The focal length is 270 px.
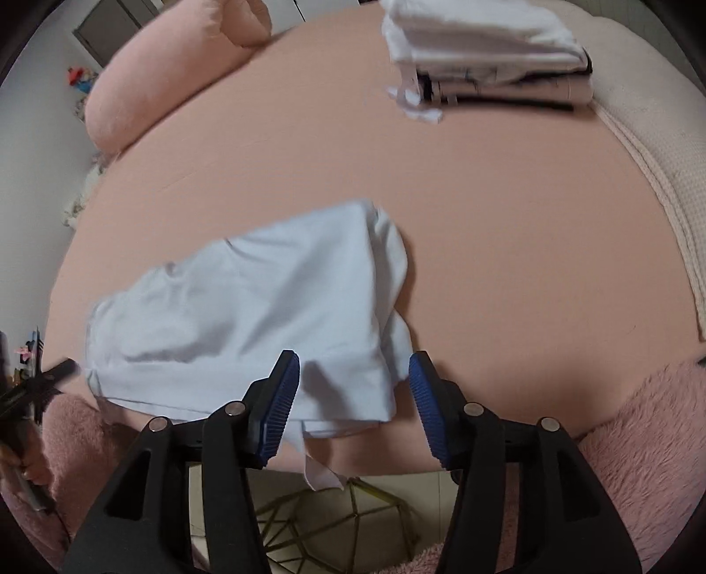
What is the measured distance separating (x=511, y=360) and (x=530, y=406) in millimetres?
29

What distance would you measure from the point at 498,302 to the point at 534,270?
0.101 feet

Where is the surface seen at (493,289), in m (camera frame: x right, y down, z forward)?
(0.078, -0.002, 0.135)

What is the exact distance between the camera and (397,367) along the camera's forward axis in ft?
0.425

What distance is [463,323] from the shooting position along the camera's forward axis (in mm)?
135

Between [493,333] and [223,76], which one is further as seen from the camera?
[223,76]

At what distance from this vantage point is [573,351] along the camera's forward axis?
11.2 cm

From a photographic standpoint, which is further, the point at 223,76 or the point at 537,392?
the point at 223,76

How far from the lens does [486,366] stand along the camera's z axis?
125mm

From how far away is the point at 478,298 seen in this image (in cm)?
13.6

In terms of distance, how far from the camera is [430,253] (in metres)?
0.149

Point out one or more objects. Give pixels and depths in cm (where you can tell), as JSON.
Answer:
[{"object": "pink pillow", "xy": [155, 84]}, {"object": "pink bed sheet", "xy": [508, 247], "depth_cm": 13.8}, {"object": "pale blue garment", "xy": [265, 309]}]

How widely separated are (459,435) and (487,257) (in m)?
0.106

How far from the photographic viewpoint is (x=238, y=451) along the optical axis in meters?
0.060

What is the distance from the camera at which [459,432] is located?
0.223 ft

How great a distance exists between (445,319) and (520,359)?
48mm

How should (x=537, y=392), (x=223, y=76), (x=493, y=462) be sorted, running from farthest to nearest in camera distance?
(x=223, y=76) > (x=537, y=392) > (x=493, y=462)

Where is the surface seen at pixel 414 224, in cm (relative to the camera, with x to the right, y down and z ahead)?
(3.8, -4.1, 15.6)
